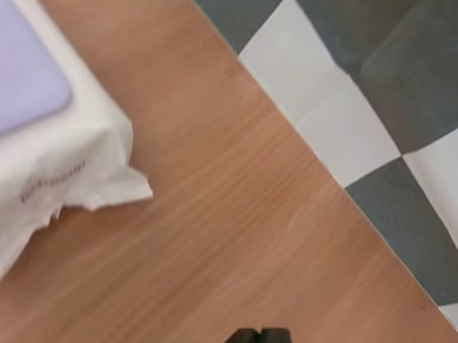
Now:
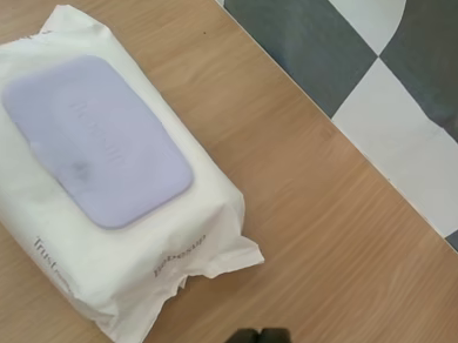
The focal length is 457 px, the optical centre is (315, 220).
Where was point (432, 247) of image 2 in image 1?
[331, 196]
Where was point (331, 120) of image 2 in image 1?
[238, 56]
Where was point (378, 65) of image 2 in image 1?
[289, 1]
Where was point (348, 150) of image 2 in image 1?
[253, 91]
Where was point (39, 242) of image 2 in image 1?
out of view
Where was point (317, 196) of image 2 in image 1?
[217, 135]
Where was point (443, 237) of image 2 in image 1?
[342, 187]
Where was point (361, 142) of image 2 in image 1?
[267, 83]
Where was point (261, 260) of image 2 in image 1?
[149, 194]
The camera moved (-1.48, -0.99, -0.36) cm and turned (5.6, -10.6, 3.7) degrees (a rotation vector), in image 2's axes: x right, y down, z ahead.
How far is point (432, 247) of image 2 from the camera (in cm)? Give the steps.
Match in image 1: (331, 196)
Lens distortion: small
Corrected for the turn = (331, 196) rotated by (-5.6, 10.6, -3.7) degrees = (417, 237)
Parallax in x = 417 - 432 = -15 px
Pixels from centre = 417 - 315 = 102 px
Depth = (focal length · move right - pixels from centre · move ahead) / parallax = (457 · (-1.48) - 102 · (-0.36)) / (-15) = (-676.36 - (-36.72)) / (-15) = -639.64 / (-15) = 42.6 cm
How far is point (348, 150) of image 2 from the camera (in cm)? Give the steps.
Match in image 1: (253, 91)
Lens distortion: small
Corrected for the turn = (253, 91) rotated by (-5.6, 10.6, -3.7) degrees = (332, 141)
Parallax in x = 332 - 348 = -16 px
Pixels from centre = 332 - 315 = 17 px
Depth = (focal length · move right - pixels from centre · move ahead) / parallax = (457 · (-1.48) - 17 · (-0.36)) / (-16) = (-676.36 - (-6.12)) / (-16) = -670.24 / (-16) = 41.9 cm
